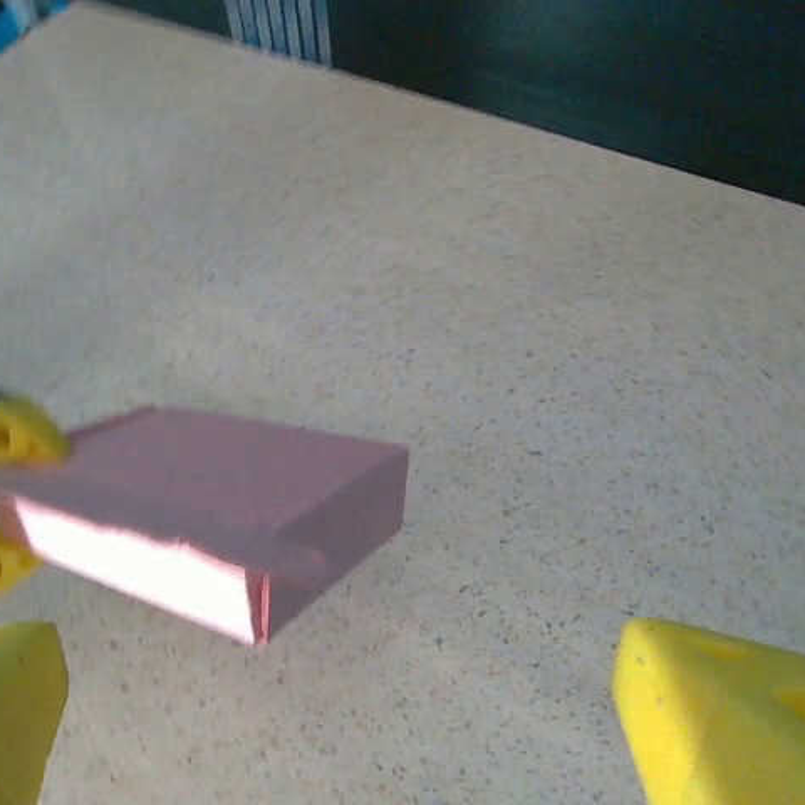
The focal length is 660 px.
1. Work out how far left or right the pink paper box at [215, 519] is from the claw.
1.6 inches to the left
2. how much further does the gripper need to advance to be level with the pink paper box at [215, 519]
4.5 inches
